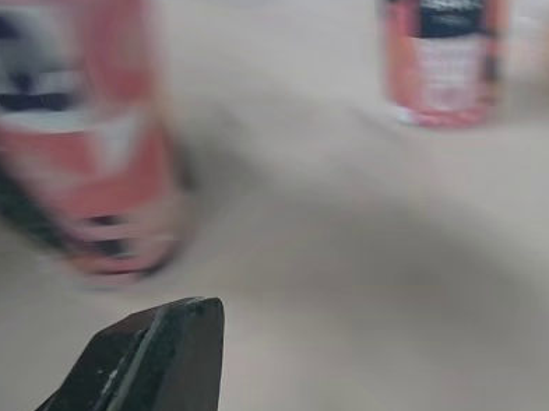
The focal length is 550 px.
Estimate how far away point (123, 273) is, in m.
0.23
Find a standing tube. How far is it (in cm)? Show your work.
Pixel: (443, 27)
Endpoints: (384, 27), (502, 27)
Span in pixels = 502 - 384 = 118 px
Real span ~ 6.6 cm
Distance from the camera = focal length * real span / span in pixels = 550 * 6.6 / 118 = 30.8 cm
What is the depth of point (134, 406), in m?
0.06
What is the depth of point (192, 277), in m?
0.24
